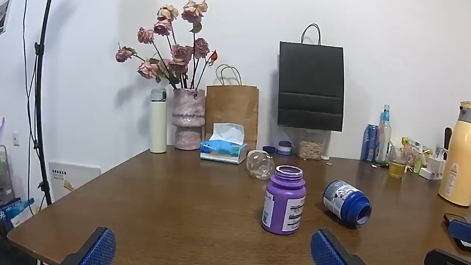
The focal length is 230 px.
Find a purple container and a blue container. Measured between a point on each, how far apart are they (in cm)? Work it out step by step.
Purple container: at (283, 201), depth ~ 32.2 cm
Blue container: at (345, 203), depth ~ 35.3 cm
Difference across the image ~ 13.0 cm
Depth difference = 35.3 - 32.2 = 3.1 cm
Total distance = sqrt(difference across the image**2 + depth difference**2) = sqrt(13.0**2 + 3.1**2) = 13.4 cm
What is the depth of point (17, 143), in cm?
116.6
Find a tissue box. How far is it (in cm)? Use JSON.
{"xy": [223, 148], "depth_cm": 72.9}
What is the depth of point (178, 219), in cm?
37.9
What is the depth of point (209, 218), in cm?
38.6
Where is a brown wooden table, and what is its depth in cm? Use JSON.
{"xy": [176, 223], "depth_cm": 36.4}
